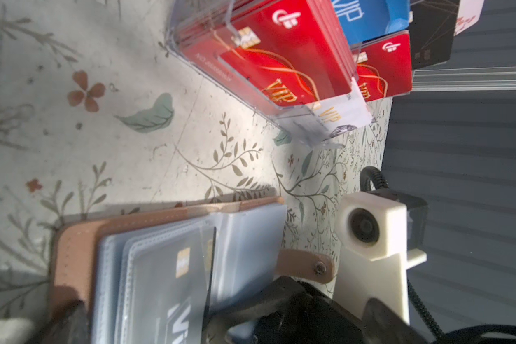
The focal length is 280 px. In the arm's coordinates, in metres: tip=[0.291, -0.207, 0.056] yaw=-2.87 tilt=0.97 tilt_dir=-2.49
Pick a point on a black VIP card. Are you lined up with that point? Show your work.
Black VIP card: pixel (170, 295)
Going straight down, the gripper lands at: (151, 281)
Offset right in the picture ≈ 0.010 m
Offset up in the picture ≈ -0.011 m
Picture right, in the arm's axes = (cos(yaw), sin(yaw)) = (cos(-2.87), sin(-2.87)) = (-0.963, -0.268)
Picture up, in the arm's axes = (-sin(yaw), cos(yaw)) = (0.268, -0.963)
Move = offset right · picture right + offset up · picture up = 0.010 · (-0.963, -0.268) + (-0.011) · (0.268, -0.963) = (-0.013, 0.008) m
New position = tip + move = (0.291, -0.207) + (-0.013, 0.008) = (0.278, -0.199) m
Length of the move = √((-0.013)² + 0.008²) = 0.015 m
Lined up (within 0.02 m)? 0.015 < 0.02, so yes
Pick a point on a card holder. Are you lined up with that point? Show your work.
Card holder: pixel (74, 251)
Going straight down, the gripper lands at: (151, 281)
Offset right in the picture ≈ -0.026 m
Offset up in the picture ≈ 0.021 m
Picture right, in the arm's axes = (cos(yaw), sin(yaw)) = (cos(-2.87), sin(-2.87)) = (-0.963, -0.268)
Picture up, in the arm's axes = (-sin(yaw), cos(yaw)) = (0.268, -0.963)
Move = offset right · picture right + offset up · picture up = -0.026 · (-0.963, -0.268) + 0.021 · (0.268, -0.963) = (0.031, -0.013) m
New position = tip + move = (0.291, -0.207) + (0.031, -0.013) = (0.322, -0.220) m
Length of the move = √(0.031² + (-0.013)²) = 0.034 m
Lined up (within 0.02 m)? 0.034 ≥ 0.02, so no
